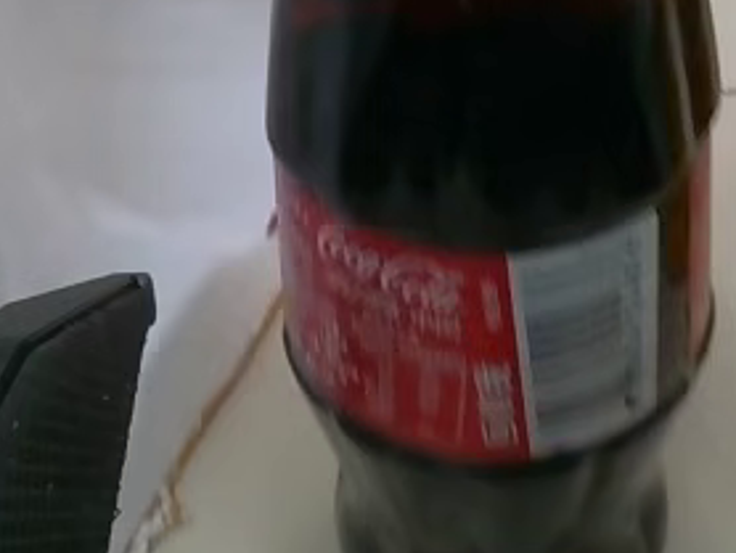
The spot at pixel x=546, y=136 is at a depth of 10 centimetres.
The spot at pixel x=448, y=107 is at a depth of 10 centimetres.
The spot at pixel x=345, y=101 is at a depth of 11 centimetres.
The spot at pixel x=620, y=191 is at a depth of 11 centimetres.
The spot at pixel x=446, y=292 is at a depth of 11 centimetres.
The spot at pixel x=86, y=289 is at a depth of 10 centimetres.
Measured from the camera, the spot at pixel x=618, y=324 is 12 centimetres away.
